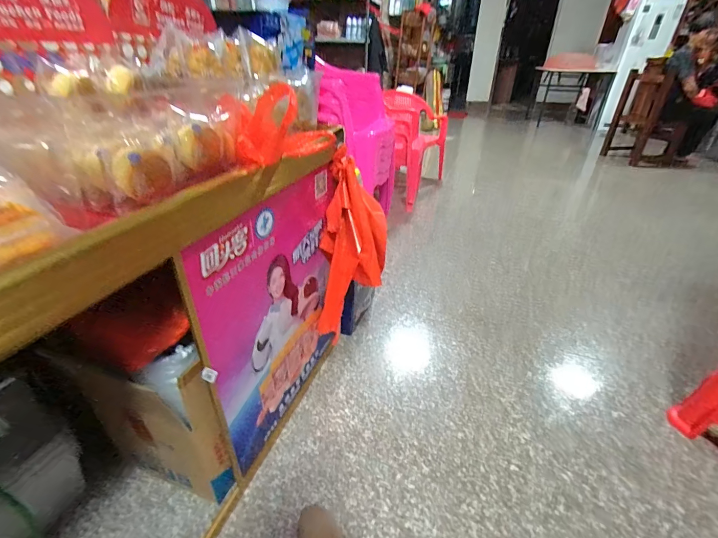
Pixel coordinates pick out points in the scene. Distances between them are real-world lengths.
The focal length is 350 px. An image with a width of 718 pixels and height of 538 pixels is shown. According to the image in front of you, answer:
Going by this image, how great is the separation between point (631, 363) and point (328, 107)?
139.2cm

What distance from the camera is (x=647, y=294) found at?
1.43 m

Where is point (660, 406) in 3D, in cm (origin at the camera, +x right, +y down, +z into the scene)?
(87.7, 40.0, 101.5)

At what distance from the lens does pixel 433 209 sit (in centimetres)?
223.2

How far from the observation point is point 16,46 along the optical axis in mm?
522

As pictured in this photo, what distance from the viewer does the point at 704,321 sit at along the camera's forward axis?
129.8 centimetres

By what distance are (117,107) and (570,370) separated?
1.35 metres

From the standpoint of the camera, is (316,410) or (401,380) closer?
(316,410)

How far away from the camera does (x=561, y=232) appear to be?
6.303ft

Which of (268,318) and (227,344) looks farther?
(268,318)

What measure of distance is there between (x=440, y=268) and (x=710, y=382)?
3.106 ft

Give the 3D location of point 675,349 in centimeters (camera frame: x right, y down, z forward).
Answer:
(107.6, 27.2, 118.9)

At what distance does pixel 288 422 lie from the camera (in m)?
0.95

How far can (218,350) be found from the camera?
61.2cm

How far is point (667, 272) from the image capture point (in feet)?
5.08

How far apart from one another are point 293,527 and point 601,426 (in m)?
0.84

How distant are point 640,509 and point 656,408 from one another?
346 mm

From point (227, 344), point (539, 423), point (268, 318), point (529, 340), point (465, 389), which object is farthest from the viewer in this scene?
point (529, 340)

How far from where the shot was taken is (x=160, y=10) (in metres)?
0.71

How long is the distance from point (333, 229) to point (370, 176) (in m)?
0.68

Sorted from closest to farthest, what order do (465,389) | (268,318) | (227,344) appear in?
(227,344)
(268,318)
(465,389)

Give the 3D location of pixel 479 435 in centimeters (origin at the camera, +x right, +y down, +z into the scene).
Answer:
(32.2, 44.5, 93.4)

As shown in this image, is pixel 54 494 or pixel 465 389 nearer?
pixel 54 494
